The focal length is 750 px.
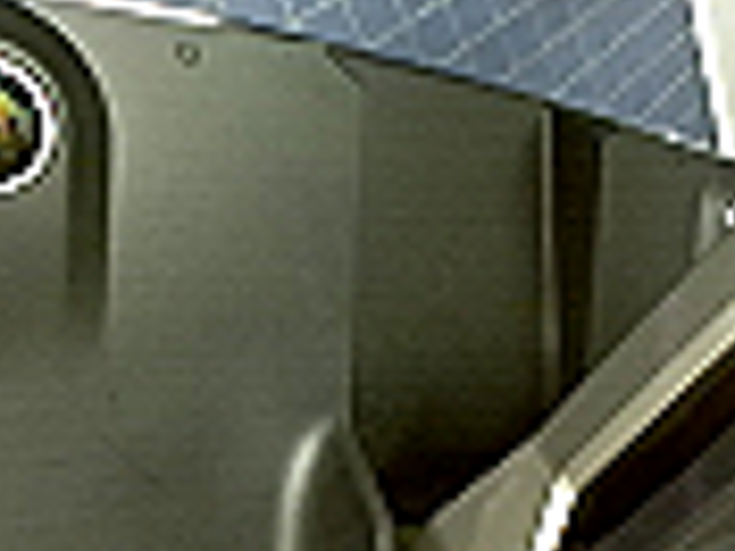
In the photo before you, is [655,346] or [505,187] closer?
[655,346]

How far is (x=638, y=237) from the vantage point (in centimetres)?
54.2

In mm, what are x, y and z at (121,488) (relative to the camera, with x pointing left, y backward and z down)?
(106, -337, 93)

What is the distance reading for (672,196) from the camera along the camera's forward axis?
1.821 feet

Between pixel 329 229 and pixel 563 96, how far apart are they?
553 millimetres

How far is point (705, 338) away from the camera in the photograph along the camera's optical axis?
10.30 inches

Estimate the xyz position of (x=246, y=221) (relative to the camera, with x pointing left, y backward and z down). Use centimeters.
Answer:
(5.5, -36.3, -2.5)

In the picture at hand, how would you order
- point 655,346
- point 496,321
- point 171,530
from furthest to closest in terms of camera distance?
1. point 496,321
2. point 171,530
3. point 655,346

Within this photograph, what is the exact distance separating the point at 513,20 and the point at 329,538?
1.987 feet

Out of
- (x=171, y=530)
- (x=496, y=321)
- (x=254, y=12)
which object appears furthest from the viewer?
(x=254, y=12)

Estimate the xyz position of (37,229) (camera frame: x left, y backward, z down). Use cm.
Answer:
(12.7, -31.6, -1.7)

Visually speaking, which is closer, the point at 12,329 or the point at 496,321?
the point at 12,329

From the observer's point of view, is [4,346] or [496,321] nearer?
[4,346]

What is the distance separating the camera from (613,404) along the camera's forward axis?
295 mm

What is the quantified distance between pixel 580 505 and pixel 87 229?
23.7cm

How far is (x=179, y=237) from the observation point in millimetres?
346

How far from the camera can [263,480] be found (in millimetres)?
372

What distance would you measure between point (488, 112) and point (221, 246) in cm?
22.4

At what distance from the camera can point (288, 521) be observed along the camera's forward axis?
0.378 metres

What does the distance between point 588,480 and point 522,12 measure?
0.617 meters

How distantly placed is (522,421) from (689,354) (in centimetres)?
24.8

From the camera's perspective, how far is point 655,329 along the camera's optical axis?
279mm

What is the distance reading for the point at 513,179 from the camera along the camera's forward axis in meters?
0.507
